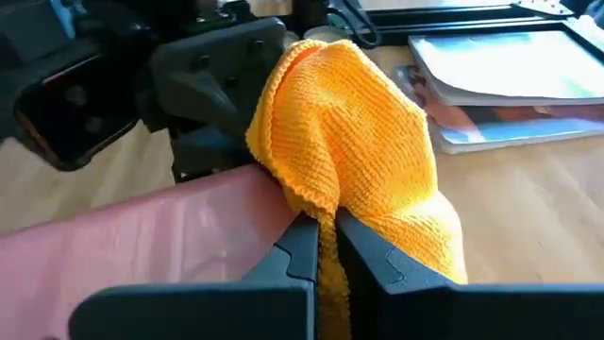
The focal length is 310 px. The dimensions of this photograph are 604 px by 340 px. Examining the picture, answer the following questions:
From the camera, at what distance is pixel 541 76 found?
13.19 inches

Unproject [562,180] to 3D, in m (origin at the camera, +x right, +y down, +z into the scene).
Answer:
(0.235, 0.010, 0.272)

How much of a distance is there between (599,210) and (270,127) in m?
0.30

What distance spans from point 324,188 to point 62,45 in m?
0.13

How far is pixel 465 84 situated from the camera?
321 mm

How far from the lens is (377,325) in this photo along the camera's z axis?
0.06 meters

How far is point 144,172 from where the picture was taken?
28.5 centimetres

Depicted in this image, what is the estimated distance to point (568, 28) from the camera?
1.336 feet

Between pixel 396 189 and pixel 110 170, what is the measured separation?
0.928ft

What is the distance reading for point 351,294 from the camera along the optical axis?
75 mm

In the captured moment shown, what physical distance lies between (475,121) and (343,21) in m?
0.22

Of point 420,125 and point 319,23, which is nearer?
point 420,125

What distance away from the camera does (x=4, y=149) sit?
306 millimetres

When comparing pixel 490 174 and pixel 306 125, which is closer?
pixel 306 125

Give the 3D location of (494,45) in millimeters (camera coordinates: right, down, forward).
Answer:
(243, -157, 382)

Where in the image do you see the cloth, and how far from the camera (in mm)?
(325, 217), 93 mm

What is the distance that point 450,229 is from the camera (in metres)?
0.10

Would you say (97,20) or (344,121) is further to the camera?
(97,20)
